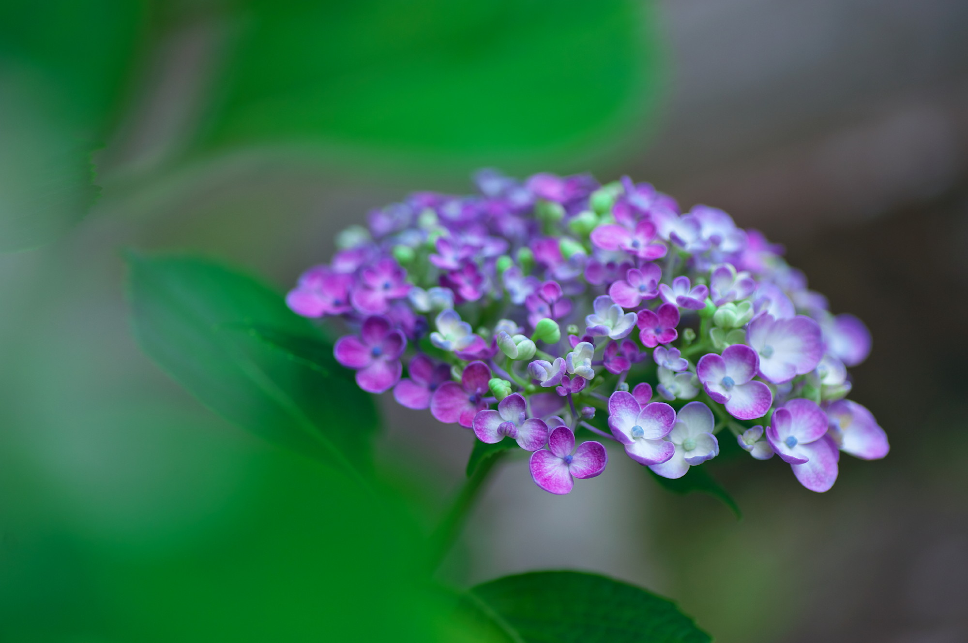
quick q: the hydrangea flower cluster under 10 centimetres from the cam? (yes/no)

No

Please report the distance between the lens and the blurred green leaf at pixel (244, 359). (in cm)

The depth is 23.9 centimetres.

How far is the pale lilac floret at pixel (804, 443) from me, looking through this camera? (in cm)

Close to 19.8 centimetres.

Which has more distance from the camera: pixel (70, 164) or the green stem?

I think the green stem.

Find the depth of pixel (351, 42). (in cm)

Around 31.6 centimetres.

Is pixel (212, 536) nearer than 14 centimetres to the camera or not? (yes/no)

Yes

